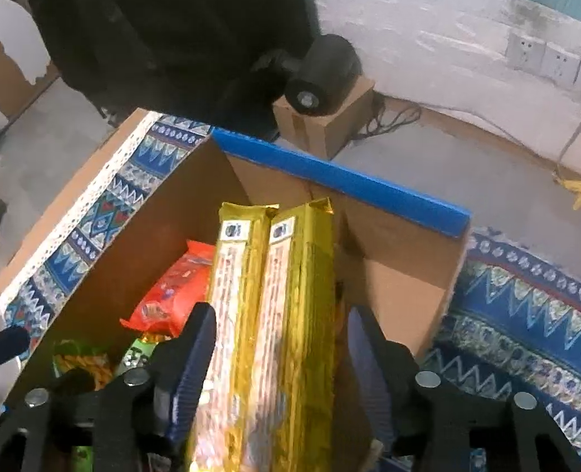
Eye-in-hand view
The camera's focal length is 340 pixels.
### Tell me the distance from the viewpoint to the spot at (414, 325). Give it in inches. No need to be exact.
10 in

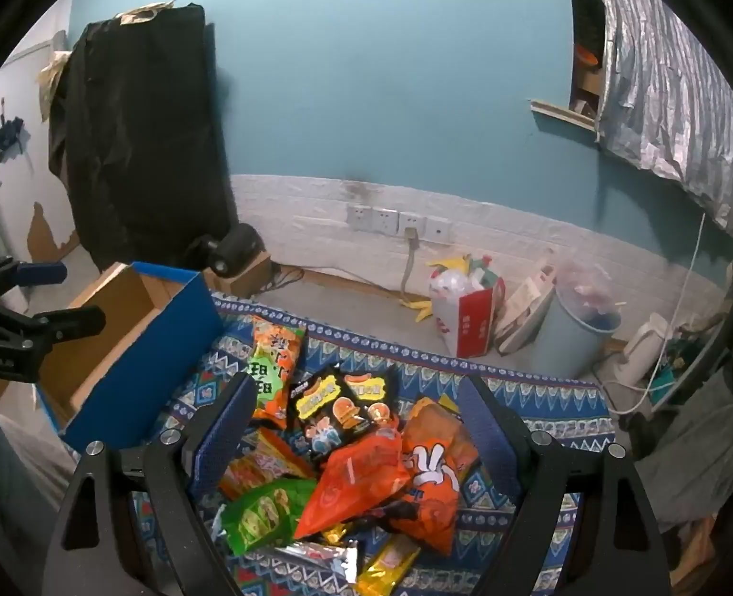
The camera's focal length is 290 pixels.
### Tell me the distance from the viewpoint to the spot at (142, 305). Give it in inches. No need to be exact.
18 in

